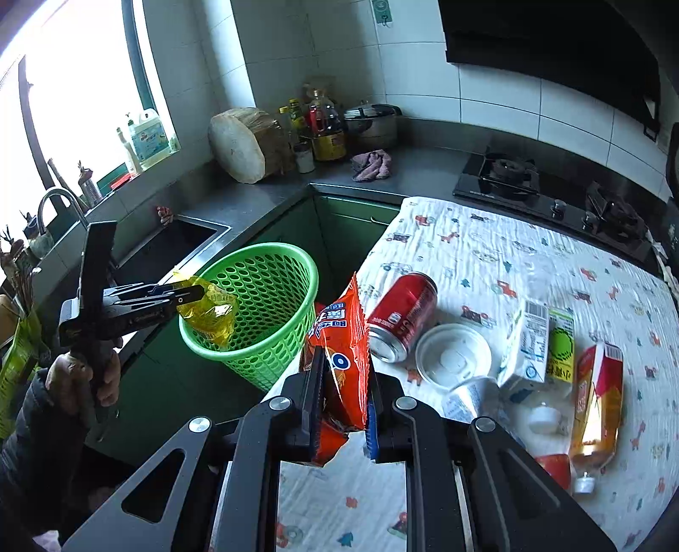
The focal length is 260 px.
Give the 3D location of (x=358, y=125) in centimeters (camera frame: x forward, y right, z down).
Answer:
(83.6, 7.5, -61.1)

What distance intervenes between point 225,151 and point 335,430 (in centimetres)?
104.0

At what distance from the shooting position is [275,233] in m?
0.739

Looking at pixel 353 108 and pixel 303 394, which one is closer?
pixel 303 394

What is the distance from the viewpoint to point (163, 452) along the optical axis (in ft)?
0.159

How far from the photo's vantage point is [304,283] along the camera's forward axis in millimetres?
524

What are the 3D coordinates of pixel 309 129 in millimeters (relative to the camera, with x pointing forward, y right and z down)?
(832, -107, -590)

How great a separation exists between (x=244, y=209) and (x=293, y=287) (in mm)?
355

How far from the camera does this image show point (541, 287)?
0.343 metres

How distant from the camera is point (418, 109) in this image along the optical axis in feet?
2.843

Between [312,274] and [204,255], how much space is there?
343 mm

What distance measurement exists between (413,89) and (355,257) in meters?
0.758

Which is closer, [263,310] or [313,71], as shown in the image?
[263,310]

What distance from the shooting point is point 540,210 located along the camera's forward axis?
1.716 feet

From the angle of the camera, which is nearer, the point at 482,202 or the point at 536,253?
the point at 536,253

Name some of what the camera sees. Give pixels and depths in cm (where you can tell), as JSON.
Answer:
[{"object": "yellow wrapper", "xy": [212, 319], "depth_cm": 30.5}, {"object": "steel sink", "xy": [170, 251], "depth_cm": 82.8}, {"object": "white lid", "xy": [452, 357], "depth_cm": 29.7}, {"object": "drink bottle", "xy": [594, 408]}, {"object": "red can", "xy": [403, 319], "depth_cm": 28.5}, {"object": "orange snack packet", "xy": [340, 331], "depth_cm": 12.5}]

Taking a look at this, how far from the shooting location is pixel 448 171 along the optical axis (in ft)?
2.386

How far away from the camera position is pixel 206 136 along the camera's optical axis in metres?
0.876
